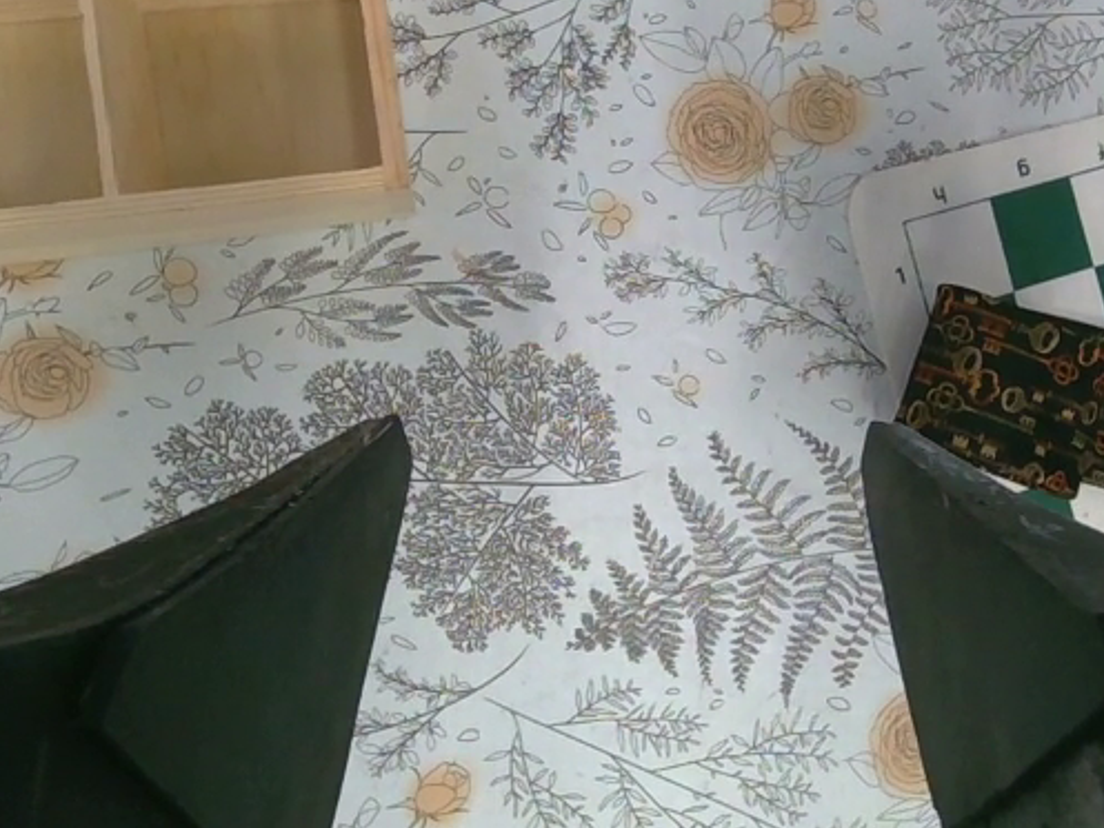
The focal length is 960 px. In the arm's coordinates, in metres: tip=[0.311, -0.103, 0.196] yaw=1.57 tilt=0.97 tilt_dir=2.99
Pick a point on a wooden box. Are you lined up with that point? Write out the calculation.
Wooden box: pixel (16, 36)
Going straight down, the gripper lands at: (520, 419)
Error right in the image ≈ -0.162 m
Error up in the image ≈ 0.123 m
Image right, in the arm's axes = (cos(yaw), sin(yaw)) = (cos(1.57), sin(1.57)) = (0.001, 1.000)
Image up, in the arm's axes = (-sin(yaw), cos(yaw)) = (-1.000, 0.001)
Move = error right × image right + error up × image up = -0.162 × (0.001, 1.000) + 0.123 × (-1.000, 0.001) = (-0.123, -0.162) m
Target = tip + move = (0.311, -0.103) + (-0.123, -0.162) = (0.188, -0.265) m
Distance to move = √((-0.123)² + (-0.162)²) = 0.203 m
Lined up (within 0.02 m)? 0.203 ≥ 0.02, so no
